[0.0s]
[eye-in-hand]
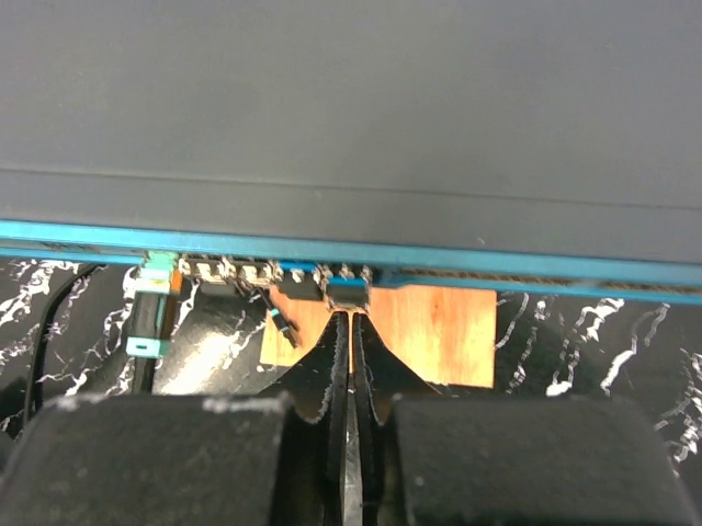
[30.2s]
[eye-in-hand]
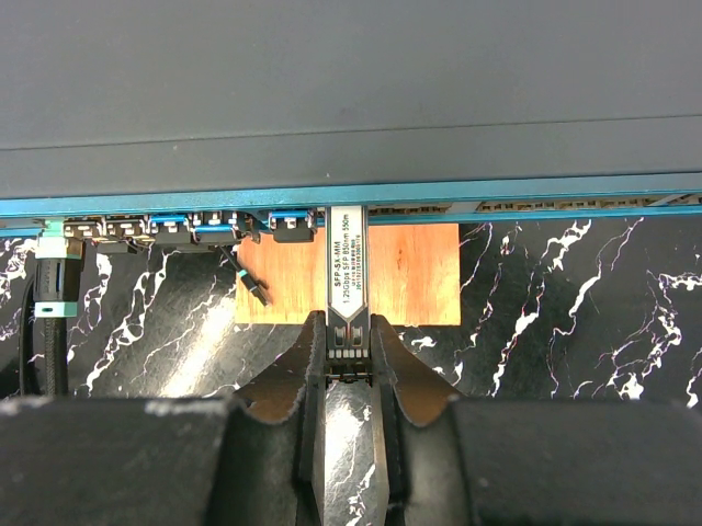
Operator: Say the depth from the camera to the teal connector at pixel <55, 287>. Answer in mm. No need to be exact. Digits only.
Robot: 148
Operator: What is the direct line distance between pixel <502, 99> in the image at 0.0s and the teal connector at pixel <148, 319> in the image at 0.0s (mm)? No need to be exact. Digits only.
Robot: 130
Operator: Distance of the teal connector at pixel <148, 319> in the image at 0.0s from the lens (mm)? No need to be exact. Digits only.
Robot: 138
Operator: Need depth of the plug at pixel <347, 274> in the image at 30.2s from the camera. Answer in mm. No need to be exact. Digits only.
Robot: 130
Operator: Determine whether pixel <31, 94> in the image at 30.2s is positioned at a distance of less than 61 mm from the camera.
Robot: No
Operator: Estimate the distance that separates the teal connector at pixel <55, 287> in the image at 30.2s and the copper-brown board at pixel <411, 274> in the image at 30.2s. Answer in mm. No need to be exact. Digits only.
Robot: 319
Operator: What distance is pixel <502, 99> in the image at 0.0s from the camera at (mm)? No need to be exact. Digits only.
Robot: 126
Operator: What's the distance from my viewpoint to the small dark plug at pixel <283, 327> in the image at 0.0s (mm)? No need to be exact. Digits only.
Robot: 405
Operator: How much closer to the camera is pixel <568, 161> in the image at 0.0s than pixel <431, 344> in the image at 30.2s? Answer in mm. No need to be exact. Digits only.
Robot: 308
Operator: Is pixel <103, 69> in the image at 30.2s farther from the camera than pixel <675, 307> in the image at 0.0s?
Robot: No
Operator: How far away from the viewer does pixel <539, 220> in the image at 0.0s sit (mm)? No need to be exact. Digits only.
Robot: 118
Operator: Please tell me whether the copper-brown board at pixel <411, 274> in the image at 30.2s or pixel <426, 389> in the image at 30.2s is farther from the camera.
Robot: copper-brown board at pixel <411, 274> in the image at 30.2s
